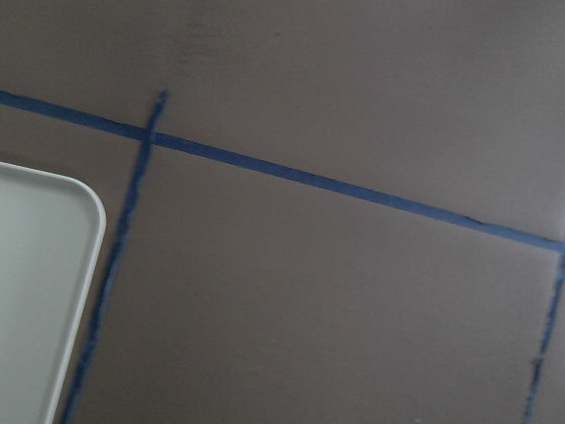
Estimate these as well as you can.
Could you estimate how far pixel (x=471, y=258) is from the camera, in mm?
Looks like 393 mm.
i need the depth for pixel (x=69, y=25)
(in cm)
The camera is 35.3 cm from pixel (x=69, y=25).
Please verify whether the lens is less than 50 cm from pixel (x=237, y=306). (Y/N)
Y
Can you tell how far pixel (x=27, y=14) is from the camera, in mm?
That's 349 mm.
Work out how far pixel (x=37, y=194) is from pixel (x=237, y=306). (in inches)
Straight line: 6.8 in.
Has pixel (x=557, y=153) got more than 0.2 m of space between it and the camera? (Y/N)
Y
